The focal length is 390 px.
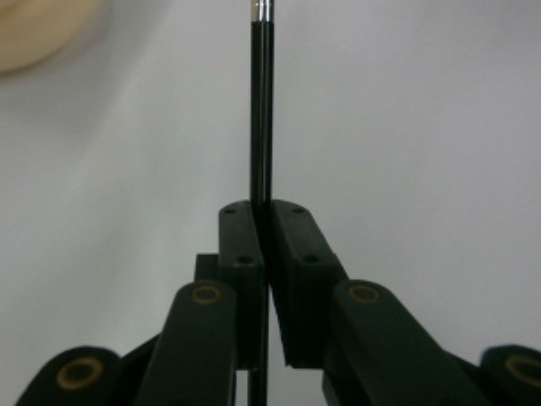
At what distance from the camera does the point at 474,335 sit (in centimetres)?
18.3

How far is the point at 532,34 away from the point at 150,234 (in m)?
0.225

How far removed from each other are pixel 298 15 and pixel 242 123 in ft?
0.204

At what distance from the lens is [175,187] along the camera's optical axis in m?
0.158

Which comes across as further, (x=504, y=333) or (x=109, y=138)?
(x=504, y=333)

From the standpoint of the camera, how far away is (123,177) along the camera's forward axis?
0.153 meters

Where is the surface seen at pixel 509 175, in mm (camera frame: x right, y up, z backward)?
(117, 14, -203)

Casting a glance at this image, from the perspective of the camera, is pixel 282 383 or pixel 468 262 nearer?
pixel 282 383

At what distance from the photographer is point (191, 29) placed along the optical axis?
17.2 cm

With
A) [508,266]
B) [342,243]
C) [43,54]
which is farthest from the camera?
[508,266]

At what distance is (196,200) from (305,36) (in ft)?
0.310

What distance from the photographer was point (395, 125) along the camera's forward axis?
19.1 cm

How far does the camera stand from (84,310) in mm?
141

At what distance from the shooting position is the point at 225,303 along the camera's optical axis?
6.7cm

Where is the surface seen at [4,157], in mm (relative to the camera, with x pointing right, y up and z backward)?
(-105, 18, -142)

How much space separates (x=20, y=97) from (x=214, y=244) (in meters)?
0.100

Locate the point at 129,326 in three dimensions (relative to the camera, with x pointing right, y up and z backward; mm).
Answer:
(-55, -48, -144)

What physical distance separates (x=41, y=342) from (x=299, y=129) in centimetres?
13.7

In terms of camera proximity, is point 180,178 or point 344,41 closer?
point 180,178

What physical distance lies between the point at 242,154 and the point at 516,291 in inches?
5.68

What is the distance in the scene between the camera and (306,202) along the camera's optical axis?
17.2cm

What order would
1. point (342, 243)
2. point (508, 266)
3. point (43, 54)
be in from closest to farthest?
point (43, 54) → point (342, 243) → point (508, 266)

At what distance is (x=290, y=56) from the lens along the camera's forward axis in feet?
0.599
